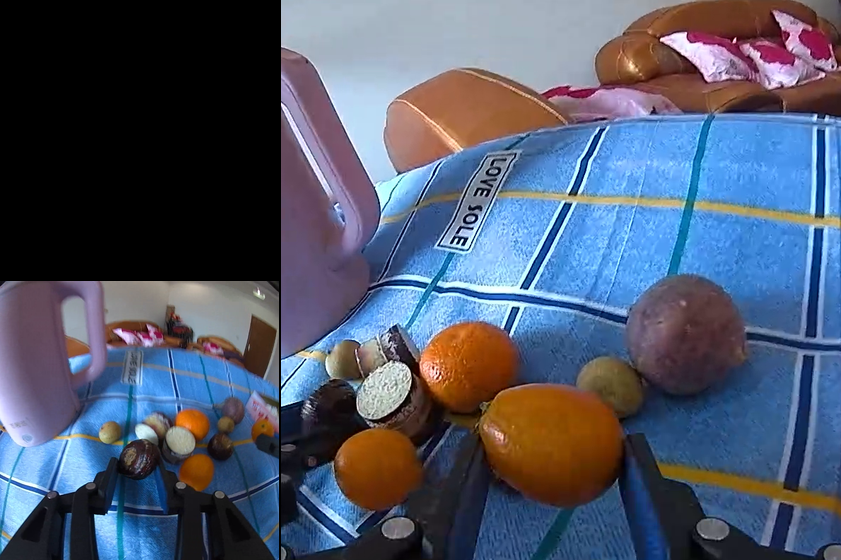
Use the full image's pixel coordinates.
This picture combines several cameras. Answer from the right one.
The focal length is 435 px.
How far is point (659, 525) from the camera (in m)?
0.077
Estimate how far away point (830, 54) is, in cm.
188.1
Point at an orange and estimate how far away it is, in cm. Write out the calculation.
Location: (552, 443)
Endpoints: (481, 416), (620, 468)
Size in the image = sqrt((620 - 481)^2 + (468 - 416)^2) = 148 px
Actual size ≈ 3.8 cm
Distance from the camera = focal length * actual size / size in the image = 435 * 3.8 / 148 = 11.2 cm
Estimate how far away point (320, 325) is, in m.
0.303
